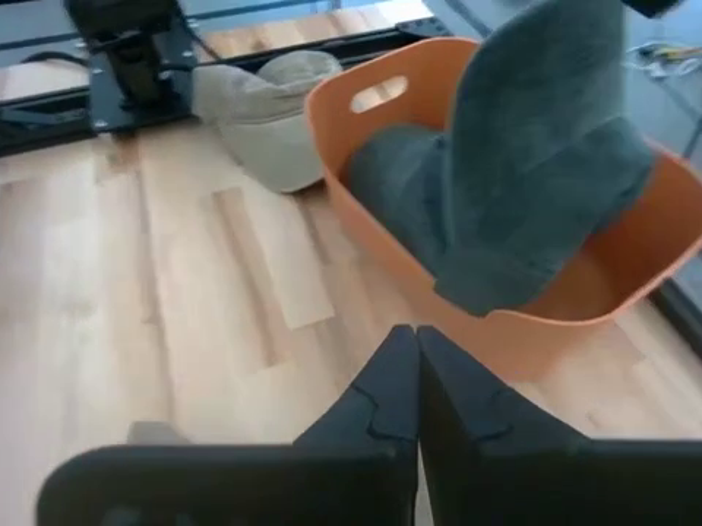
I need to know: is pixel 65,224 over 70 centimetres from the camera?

no

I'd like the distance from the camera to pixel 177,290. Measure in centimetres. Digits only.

41.0

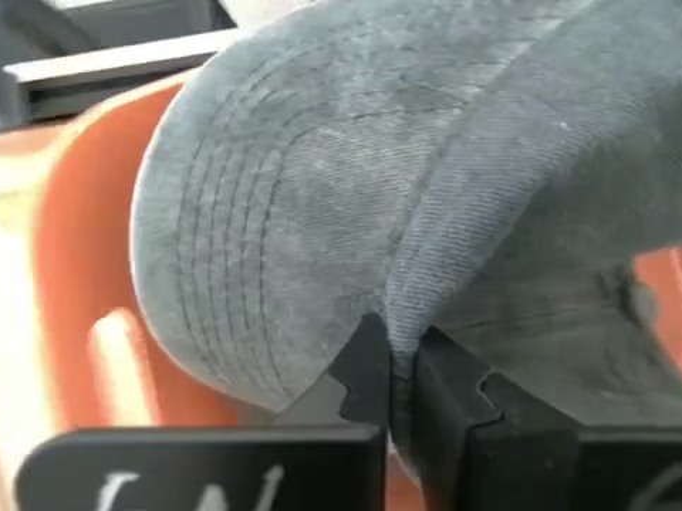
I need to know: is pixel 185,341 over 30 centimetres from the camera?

no

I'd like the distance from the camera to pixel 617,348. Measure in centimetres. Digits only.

12.1

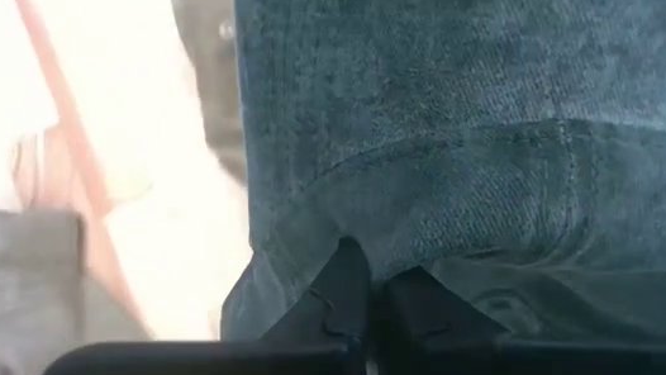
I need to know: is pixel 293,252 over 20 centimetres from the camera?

no

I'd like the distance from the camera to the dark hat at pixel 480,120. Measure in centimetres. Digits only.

9.3

